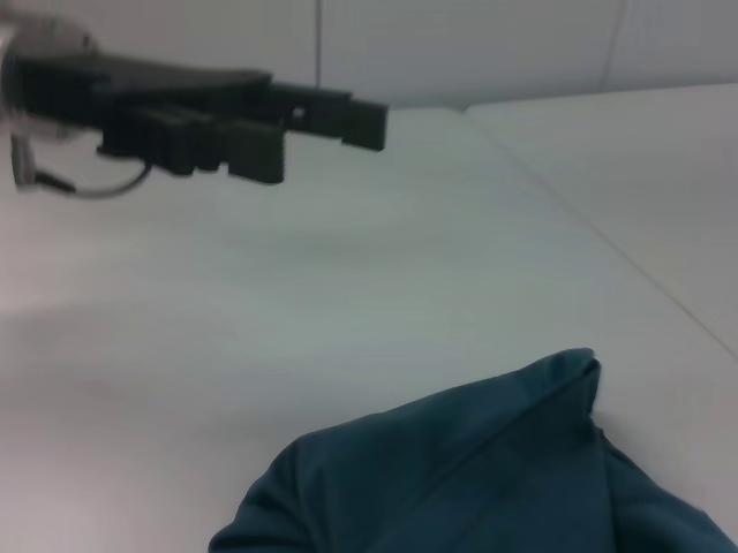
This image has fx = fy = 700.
**between the point at (674, 365) and the point at (302, 486) which is further from camera**
The point at (674, 365) lies farther out.

**Am I right that the point at (473, 394) is closer to the camera than the point at (520, 91), or not? (Y/N)**
Y

**What's the distance to the point at (122, 165) from the camera position, in cm?**
It's roughly 67.6 centimeters from the lens.

